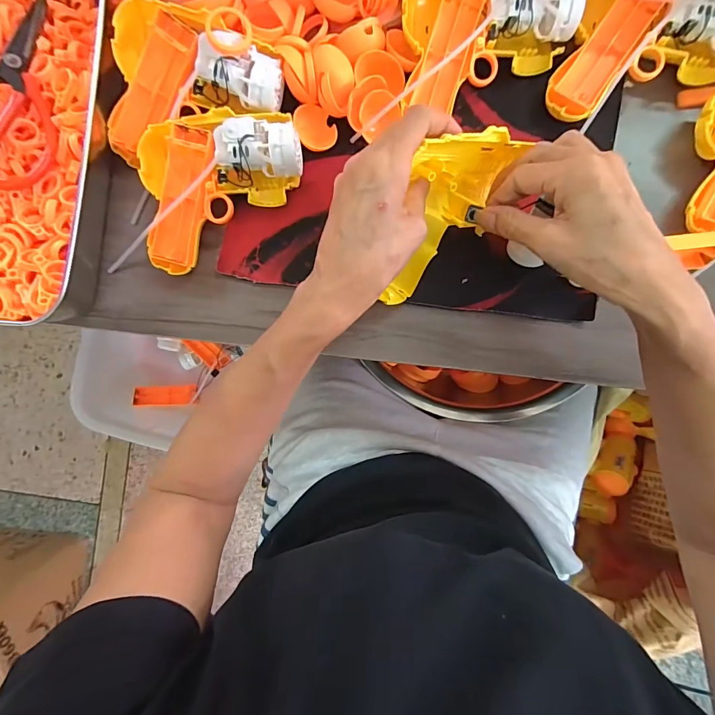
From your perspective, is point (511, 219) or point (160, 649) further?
point (511, 219)

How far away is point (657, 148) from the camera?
13.14 inches

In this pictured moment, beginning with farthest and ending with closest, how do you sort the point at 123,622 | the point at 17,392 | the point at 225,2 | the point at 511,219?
1. the point at 17,392
2. the point at 225,2
3. the point at 511,219
4. the point at 123,622

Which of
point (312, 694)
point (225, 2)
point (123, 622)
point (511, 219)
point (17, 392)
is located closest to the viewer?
point (312, 694)

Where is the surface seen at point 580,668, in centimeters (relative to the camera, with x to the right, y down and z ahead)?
(10.7, 14.9, 18.4)

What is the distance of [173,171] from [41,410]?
1093 millimetres

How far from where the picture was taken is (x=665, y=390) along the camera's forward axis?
245 millimetres

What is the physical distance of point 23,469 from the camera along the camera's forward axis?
1072 millimetres

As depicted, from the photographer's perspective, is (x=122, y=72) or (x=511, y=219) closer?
(x=511, y=219)

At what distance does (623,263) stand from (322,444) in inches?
12.78

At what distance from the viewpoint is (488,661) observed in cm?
17.8

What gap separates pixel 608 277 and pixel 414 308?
0.146 metres

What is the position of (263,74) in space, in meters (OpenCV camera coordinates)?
(-0.076, -0.227, 0.308)

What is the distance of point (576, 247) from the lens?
8.87 inches

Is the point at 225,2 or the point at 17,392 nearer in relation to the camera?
the point at 225,2

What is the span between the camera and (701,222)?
301 mm

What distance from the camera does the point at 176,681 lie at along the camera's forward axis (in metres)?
0.171

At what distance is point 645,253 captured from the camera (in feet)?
0.700

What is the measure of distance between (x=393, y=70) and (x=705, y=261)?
300 mm

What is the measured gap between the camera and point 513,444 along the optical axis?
0.466 m

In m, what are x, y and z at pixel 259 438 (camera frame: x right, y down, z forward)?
(-0.074, 0.061, 0.289)

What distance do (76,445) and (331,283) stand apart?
116.7 centimetres

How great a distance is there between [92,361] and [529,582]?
2.068ft
